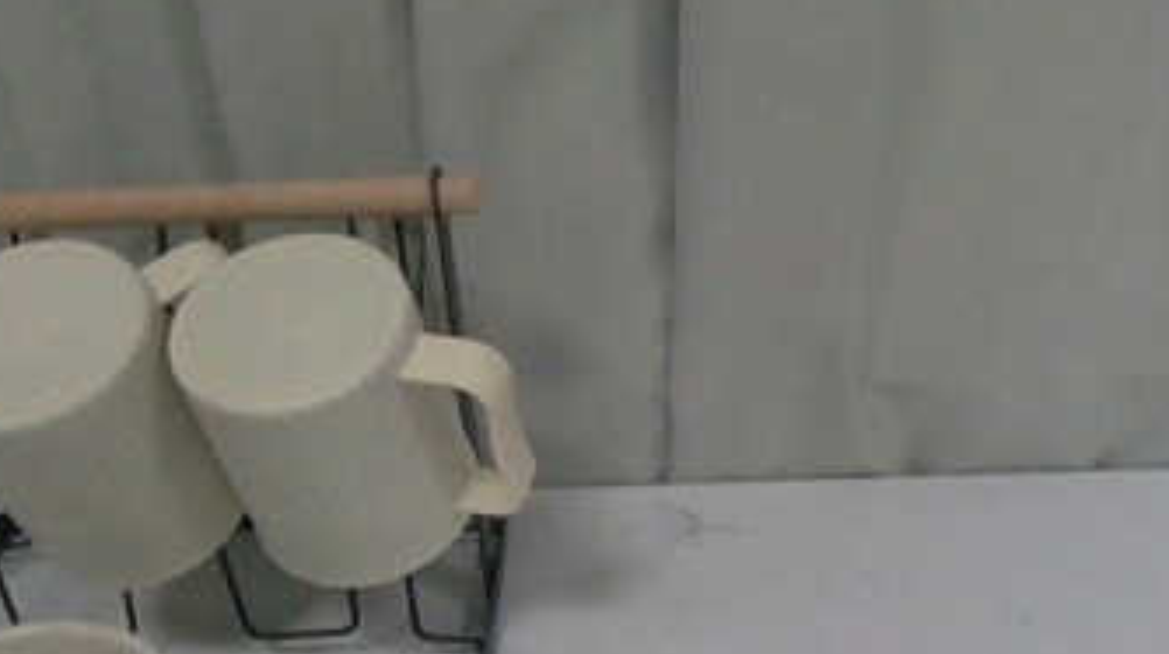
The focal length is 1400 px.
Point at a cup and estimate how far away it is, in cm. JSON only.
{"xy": [306, 361], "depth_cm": 41.6}
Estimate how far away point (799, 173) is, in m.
0.535
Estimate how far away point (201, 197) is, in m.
0.474
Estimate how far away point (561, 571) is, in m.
0.585
